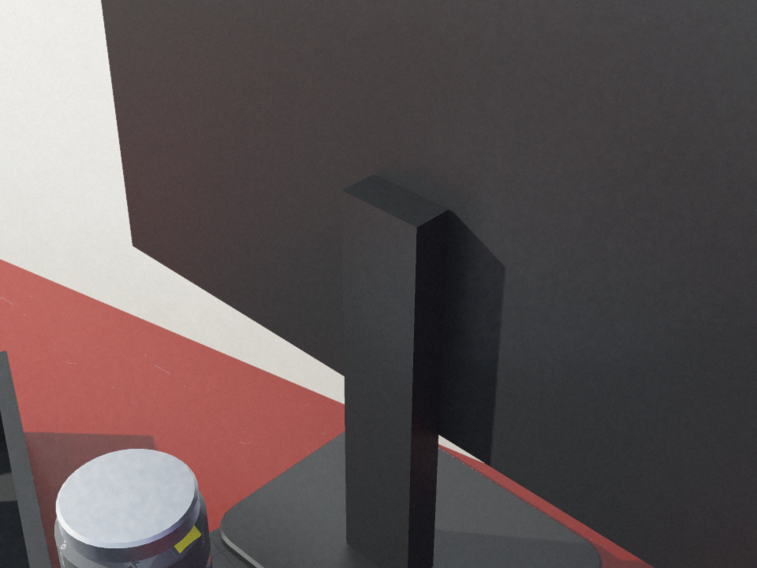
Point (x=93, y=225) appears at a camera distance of 131.7 centimetres.
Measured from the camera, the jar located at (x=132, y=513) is 66.7 centimetres away.
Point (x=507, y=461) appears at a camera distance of 69.7 centimetres.
